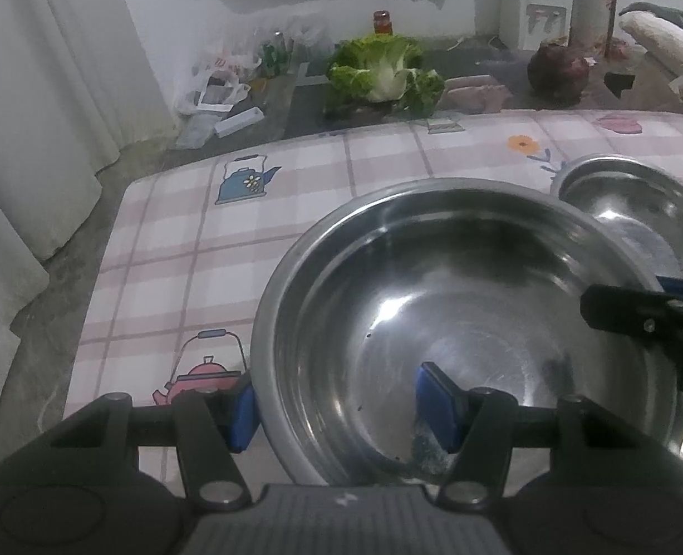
Looking at pixel column 265, row 402 and pixel column 212, row 480, the camera sits closer to pixel column 212, row 480.
Between pixel column 536, row 174 and pixel column 86, row 54, the lens is nearest to pixel column 536, row 174.
Pixel column 102, row 185 lies at a distance from pixel column 552, row 421 of about 164.7 cm.
Measured from the camera, the farther of pixel column 102, row 185 and pixel column 552, row 421 is pixel column 102, row 185.
A string stretched from pixel column 212, row 480 to pixel column 196, row 33 would measure 208.5 cm.
